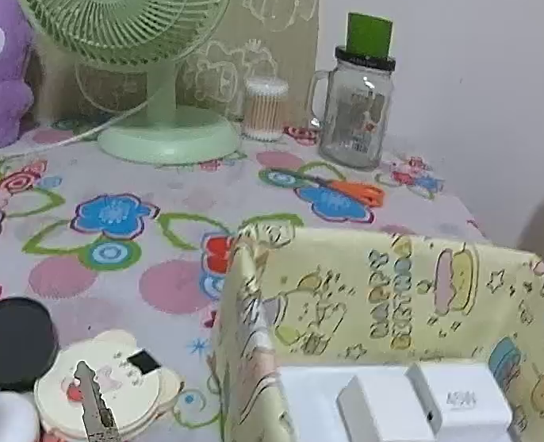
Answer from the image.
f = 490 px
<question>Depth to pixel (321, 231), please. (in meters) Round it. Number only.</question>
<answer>0.25</answer>
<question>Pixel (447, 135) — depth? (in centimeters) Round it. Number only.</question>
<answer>74</answer>
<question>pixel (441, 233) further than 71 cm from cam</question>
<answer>No.</answer>
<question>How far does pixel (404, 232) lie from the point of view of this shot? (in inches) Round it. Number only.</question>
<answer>19</answer>
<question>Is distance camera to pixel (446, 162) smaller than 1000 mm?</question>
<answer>Yes.</answer>
